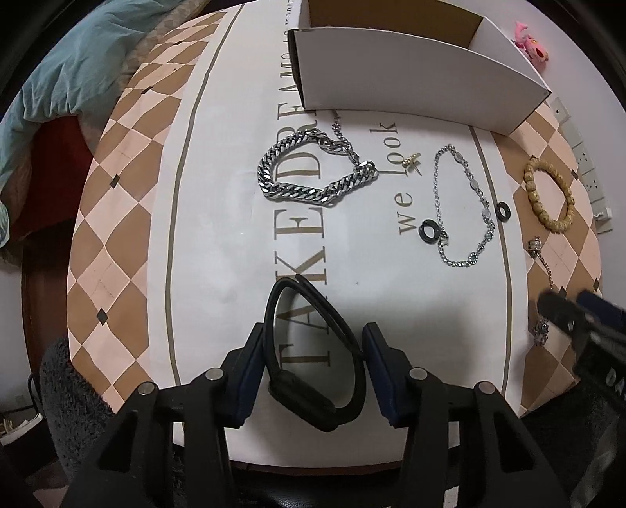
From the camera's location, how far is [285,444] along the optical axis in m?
0.115

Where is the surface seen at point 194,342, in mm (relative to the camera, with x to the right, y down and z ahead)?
(-72, 46, 126)

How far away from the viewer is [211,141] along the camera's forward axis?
0.145 m

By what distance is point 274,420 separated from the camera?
11.7cm

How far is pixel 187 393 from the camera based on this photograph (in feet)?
0.200

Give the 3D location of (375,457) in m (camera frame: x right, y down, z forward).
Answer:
(0.038, 0.119, 0.111)

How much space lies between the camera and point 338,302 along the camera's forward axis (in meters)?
0.125

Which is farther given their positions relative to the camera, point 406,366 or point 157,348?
point 157,348

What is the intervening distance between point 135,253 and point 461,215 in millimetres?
222

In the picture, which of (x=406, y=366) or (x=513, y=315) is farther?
(x=513, y=315)

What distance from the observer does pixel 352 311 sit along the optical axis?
0.124m

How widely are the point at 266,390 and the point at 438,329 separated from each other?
0.338 feet

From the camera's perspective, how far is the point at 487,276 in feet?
0.407

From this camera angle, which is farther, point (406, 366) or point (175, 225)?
point (175, 225)

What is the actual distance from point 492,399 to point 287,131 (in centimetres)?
17.9

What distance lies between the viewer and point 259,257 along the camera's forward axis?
0.131 meters

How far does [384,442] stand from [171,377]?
13.9 centimetres
